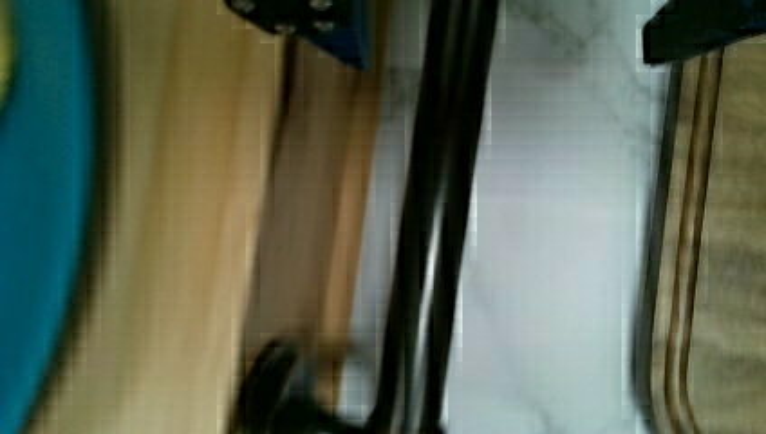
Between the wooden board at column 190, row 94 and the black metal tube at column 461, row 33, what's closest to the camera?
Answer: wooden board
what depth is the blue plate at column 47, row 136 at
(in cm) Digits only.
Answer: 13.1
